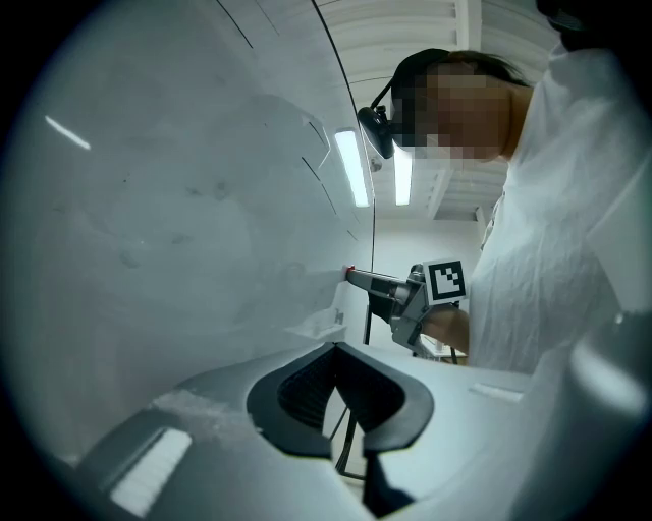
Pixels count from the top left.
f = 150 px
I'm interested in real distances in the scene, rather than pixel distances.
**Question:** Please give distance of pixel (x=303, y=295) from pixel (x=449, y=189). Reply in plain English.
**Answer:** Straight-line distance, pixel (x=303, y=295) to pixel (x=449, y=189): 2745 mm.

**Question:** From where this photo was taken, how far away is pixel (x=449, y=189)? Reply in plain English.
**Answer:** From where the picture was taken, pixel (x=449, y=189) is about 1844 mm away.

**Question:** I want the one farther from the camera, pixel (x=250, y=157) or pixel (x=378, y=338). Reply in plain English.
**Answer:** In this photo, of pixel (x=250, y=157) and pixel (x=378, y=338), the more distant one is pixel (x=378, y=338).

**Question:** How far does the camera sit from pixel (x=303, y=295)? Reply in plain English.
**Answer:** In this image, the depth of pixel (x=303, y=295) is roughly 164 mm.

